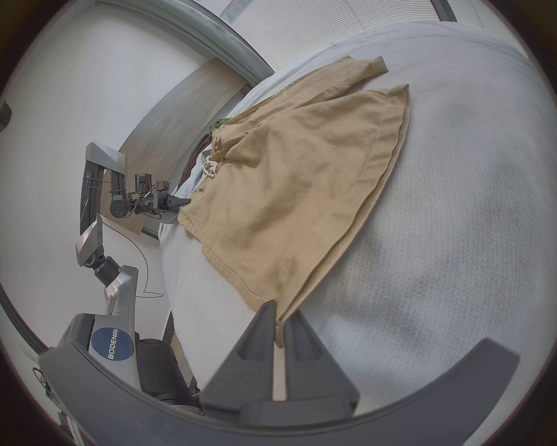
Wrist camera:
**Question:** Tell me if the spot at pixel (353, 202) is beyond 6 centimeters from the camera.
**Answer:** yes

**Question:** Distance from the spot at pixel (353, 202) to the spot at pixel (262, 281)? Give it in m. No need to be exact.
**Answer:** 0.08

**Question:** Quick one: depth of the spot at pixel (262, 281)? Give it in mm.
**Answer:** 108

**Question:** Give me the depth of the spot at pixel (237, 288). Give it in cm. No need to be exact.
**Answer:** 13

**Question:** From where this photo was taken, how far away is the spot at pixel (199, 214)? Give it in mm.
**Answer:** 242

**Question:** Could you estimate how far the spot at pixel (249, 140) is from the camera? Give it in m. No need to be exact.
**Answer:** 0.20

